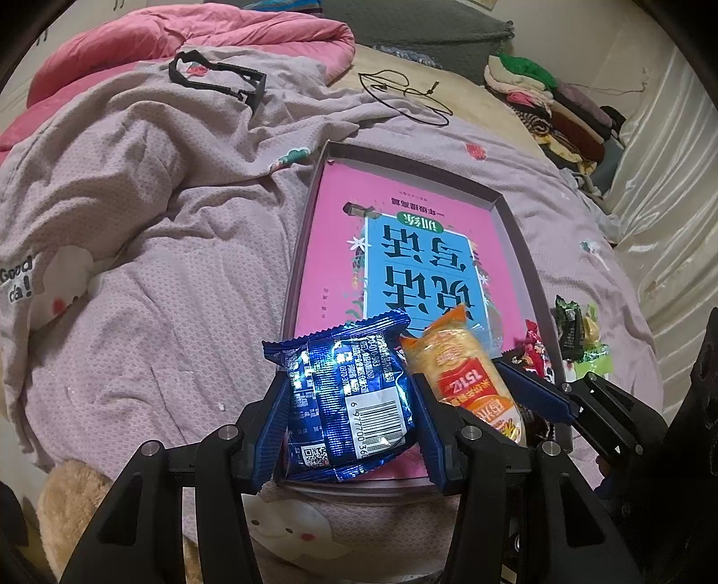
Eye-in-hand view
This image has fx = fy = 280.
Estimate the distance from the camera to the point at (356, 313). (Unit: inches) Number only. Answer: 7.8
Quick one: depth of the shiny blue foil snack packet at (345, 395)? (Unit: inches) Number only. Answer: 4.1
How far does the shiny blue foil snack packet at (345, 395) sit from the point at (261, 168)? (Unit: inches) Number only. Answer: 9.0
Can you tell if the point at (293, 173) is more than 20 inches away from the camera? Answer: No.
Report the depth value at the point at (455, 245). (Unit: inches) Number only. Answer: 10.3
Report the point-to-point distance between the point at (227, 347) and the point at (455, 245). (Unit: inches) Number only. Answer: 8.9
Do you think the point at (518, 207) or the point at (244, 119) is closer to the camera? Answer: point at (244, 119)
